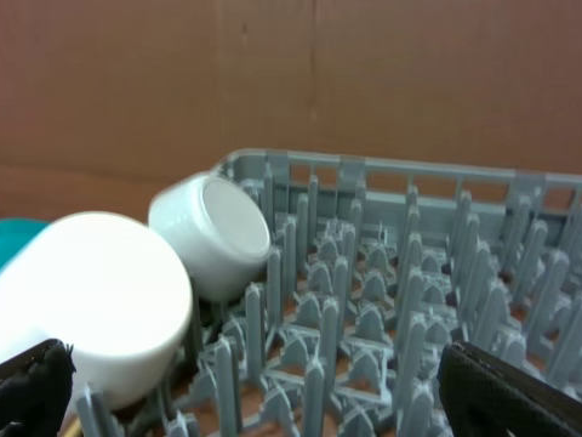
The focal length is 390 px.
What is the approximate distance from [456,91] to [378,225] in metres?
0.208

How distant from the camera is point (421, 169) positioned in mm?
465

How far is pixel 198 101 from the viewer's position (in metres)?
0.622

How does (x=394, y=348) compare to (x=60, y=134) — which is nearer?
(x=394, y=348)

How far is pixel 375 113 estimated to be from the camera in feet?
1.865

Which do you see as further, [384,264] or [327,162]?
[327,162]

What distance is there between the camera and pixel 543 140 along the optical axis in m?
0.536

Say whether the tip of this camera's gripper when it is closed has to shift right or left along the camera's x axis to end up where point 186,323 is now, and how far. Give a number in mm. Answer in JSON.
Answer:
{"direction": "left", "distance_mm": 53}

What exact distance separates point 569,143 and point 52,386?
61.9cm

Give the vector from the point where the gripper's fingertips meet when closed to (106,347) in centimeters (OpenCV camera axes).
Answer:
(-8.3, 3.0, 9.4)

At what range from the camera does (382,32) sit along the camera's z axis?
52.3 centimetres

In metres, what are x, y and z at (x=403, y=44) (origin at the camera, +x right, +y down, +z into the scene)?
(0.145, -0.227, 0.524)

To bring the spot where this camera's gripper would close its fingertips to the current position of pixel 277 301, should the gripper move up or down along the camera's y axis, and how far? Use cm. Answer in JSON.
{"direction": "down", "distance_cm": 3.6}

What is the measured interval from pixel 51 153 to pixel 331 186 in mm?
593

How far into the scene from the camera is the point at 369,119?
57.4cm

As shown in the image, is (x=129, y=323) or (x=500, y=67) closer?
(x=129, y=323)

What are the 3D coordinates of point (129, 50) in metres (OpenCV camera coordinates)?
(-0.263, -0.273, 0.614)

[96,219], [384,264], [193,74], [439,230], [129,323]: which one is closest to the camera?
[129,323]

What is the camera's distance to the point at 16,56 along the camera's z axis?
2.217ft

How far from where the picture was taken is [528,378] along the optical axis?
0.249ft

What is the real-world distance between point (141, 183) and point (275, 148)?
0.837ft

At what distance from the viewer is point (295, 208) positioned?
523 mm

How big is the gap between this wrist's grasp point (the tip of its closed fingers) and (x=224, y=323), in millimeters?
266

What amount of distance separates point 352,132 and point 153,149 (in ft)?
1.135

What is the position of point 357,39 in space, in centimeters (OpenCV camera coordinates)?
(8.7, -23.9, 53.3)

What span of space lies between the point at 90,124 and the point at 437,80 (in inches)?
22.98

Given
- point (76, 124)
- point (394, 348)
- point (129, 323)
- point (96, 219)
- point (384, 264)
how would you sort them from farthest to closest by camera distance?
point (76, 124) → point (384, 264) → point (394, 348) → point (96, 219) → point (129, 323)
